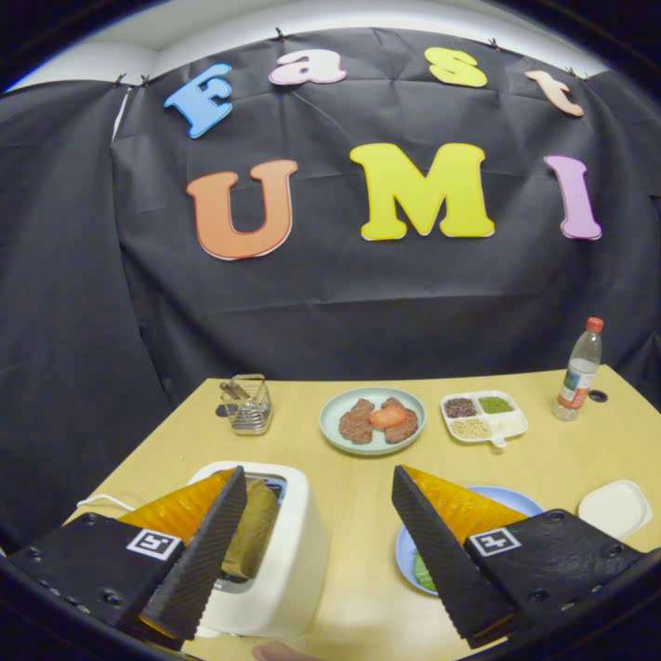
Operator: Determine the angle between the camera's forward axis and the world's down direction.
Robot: 71°
